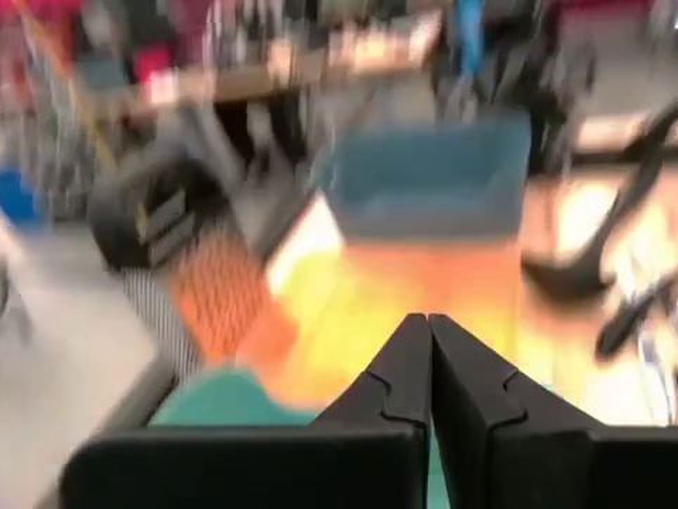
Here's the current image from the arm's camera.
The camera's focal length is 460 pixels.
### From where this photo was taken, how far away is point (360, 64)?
About 197.8 centimeters.

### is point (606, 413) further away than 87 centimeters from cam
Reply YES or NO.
NO.

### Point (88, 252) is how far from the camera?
About 285.0 centimeters.

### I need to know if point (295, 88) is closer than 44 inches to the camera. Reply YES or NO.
NO.

